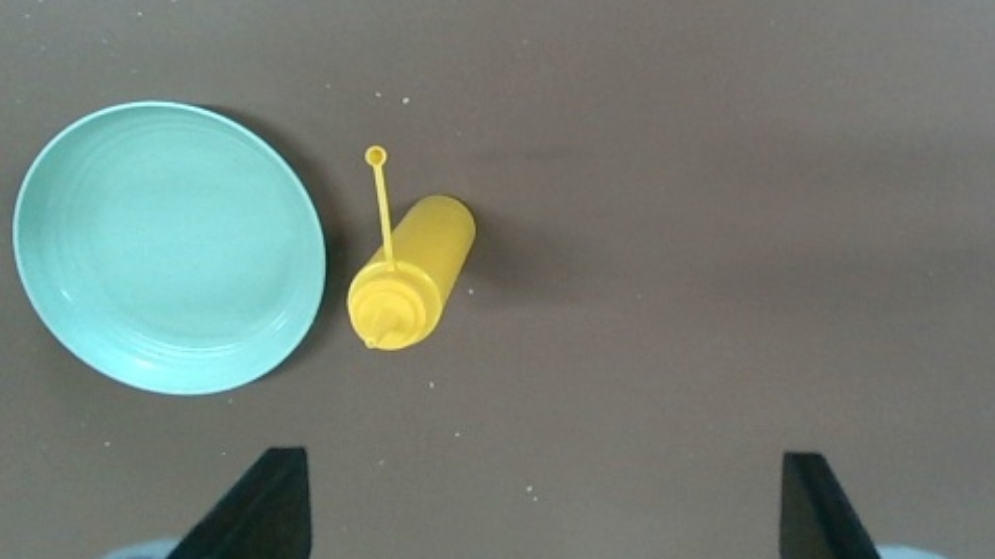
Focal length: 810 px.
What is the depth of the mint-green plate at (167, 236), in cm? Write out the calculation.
Physical size: about 19.7 cm
Opposite edges: (15, 248), (324, 248)
Size in the image = 324 - 15 = 309 px
Distance = focal length * physical size / size in the image = 810 * 19.7 / 309 = 51.6 cm
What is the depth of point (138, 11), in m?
0.51
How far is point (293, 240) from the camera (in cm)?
53.3
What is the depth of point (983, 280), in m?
0.57
